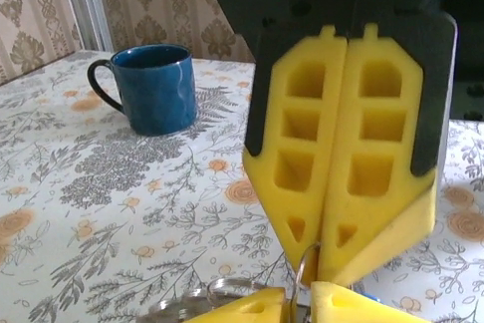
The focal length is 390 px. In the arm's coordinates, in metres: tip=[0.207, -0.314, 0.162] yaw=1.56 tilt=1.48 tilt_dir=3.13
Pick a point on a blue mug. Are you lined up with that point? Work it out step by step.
Blue mug: pixel (158, 87)
Going straight down, the gripper lands at: (298, 304)
Error right in the image ≈ -0.147 m
Error up in the image ≈ 0.338 m
Image right, in the arm's axes = (cos(yaw), sin(yaw)) = (cos(1.56), sin(1.56)) = (0.011, 1.000)
Image up, in the arm's axes = (-sin(yaw), cos(yaw)) = (-1.000, 0.011)
Move = error right * image right + error up * image up = -0.147 * (0.011, 1.000) + 0.338 * (-1.000, 0.011) = (-0.340, -0.143) m
Goal = tip + move = (0.207, -0.314) + (-0.340, -0.143) = (-0.133, -0.457) m
Distance to move = sqrt((-0.340)^2 + (-0.143)^2) = 0.369 m
Lined up (within 0.02 m)? 0.369 >= 0.02, so no
